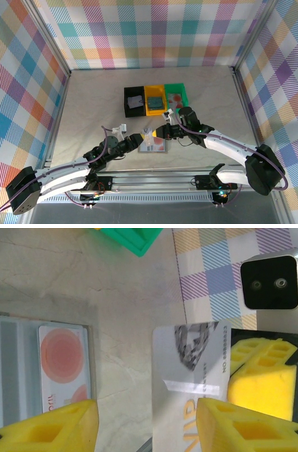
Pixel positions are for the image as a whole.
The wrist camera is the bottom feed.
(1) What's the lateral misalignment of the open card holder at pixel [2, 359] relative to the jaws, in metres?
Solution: 0.108 metres to the left
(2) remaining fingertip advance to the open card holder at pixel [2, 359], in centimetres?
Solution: 7.0 centimetres
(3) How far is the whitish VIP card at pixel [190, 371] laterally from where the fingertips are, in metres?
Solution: 0.020 metres to the right
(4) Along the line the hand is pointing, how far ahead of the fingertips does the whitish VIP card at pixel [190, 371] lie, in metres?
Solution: 0.014 metres
